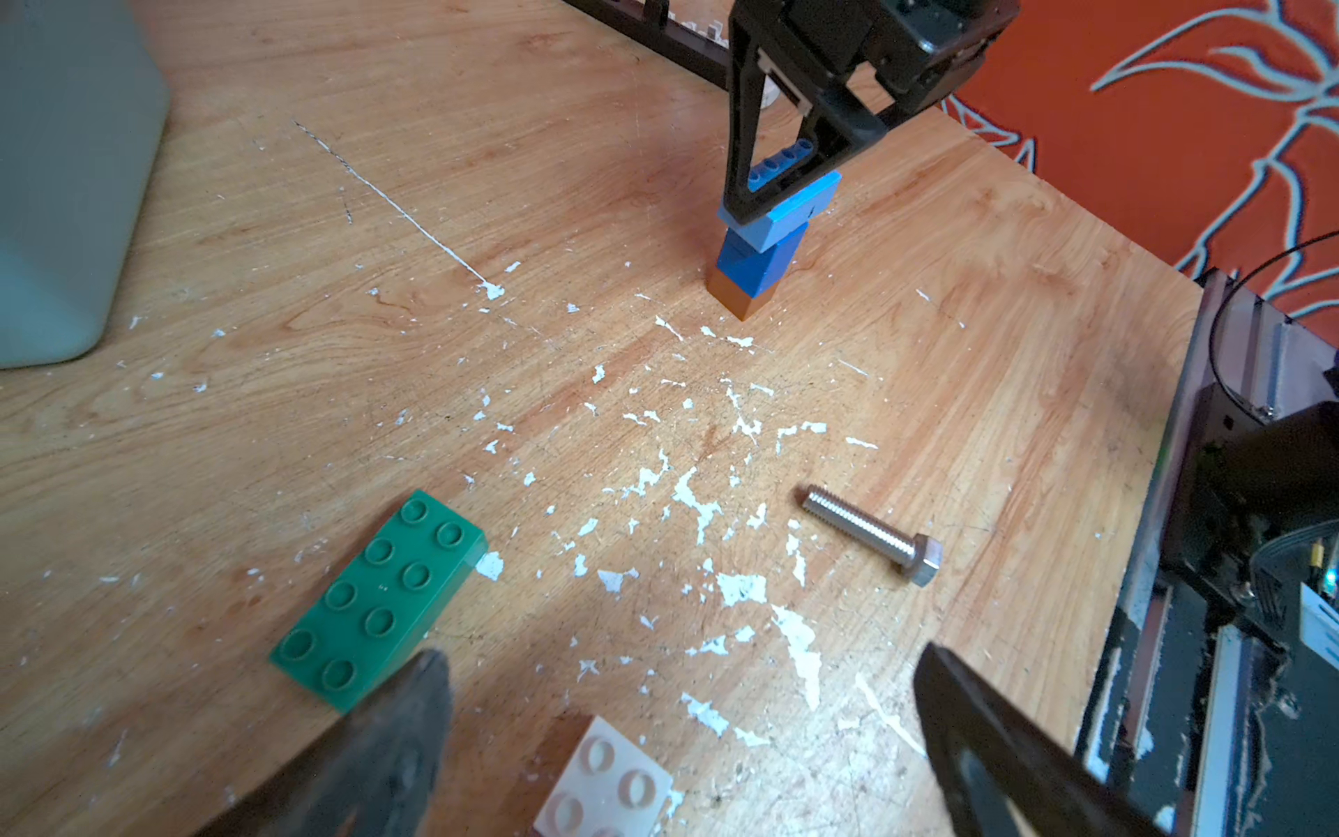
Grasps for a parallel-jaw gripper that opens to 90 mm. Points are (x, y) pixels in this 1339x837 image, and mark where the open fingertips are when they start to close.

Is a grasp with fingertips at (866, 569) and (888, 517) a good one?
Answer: Yes

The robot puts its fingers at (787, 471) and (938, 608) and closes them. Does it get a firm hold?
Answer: Yes

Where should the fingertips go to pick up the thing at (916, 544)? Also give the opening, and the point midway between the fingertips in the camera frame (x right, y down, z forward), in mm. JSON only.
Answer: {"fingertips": [[847, 562], [873, 505]], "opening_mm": 35, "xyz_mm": [90, 59, 231]}

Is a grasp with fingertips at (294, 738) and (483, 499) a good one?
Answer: Yes

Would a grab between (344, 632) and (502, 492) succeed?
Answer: No

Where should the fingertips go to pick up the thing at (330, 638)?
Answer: [[338, 555], [455, 640]]

